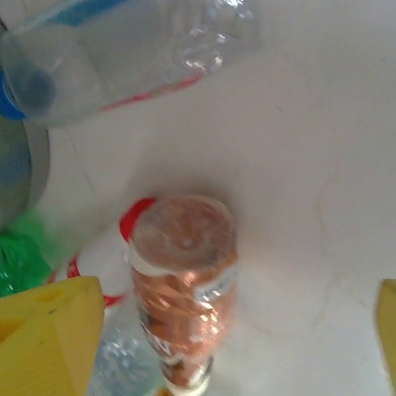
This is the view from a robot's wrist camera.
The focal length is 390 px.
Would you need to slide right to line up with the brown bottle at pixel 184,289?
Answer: no
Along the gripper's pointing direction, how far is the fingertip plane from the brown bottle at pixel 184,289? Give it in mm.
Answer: 63 millimeters
